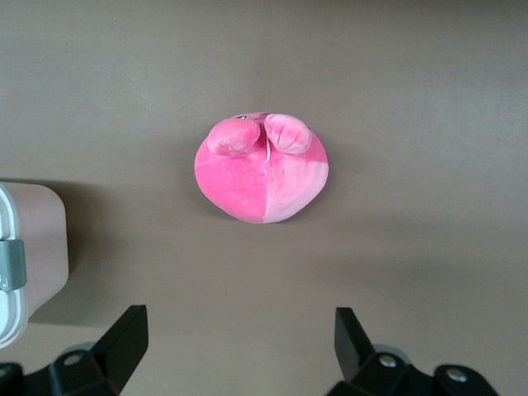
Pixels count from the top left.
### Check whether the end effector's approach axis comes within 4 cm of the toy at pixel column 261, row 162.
No

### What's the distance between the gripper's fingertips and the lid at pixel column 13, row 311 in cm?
The distance from the fingertips to the lid is 42.0 cm.

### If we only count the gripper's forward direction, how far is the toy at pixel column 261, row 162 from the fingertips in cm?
The along-axis distance from the fingertips to the toy at pixel column 261, row 162 works out to 21.8 cm.

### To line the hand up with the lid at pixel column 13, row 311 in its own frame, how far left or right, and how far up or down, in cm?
The sideways and vertical offset from the gripper's axis to the lid at pixel column 13, row 311 is 32.1 cm left and 11.7 cm down.

